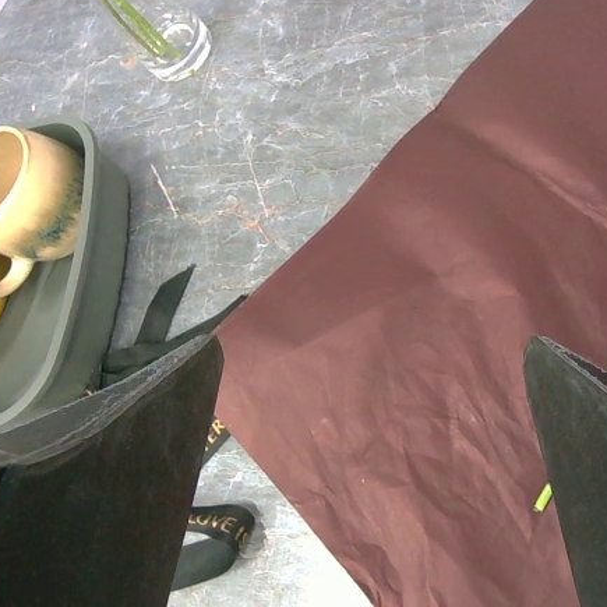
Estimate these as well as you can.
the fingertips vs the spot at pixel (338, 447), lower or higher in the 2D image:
higher
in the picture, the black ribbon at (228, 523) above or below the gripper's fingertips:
below
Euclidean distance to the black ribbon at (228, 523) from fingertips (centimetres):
24.4
